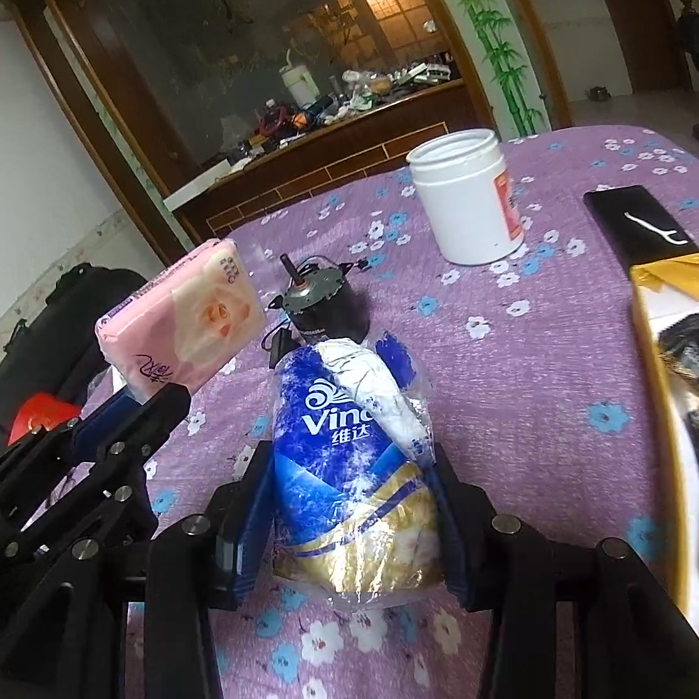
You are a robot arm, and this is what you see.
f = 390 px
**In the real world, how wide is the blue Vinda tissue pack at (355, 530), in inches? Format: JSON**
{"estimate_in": 1.7}

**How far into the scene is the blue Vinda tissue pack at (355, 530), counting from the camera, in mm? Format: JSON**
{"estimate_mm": 91}

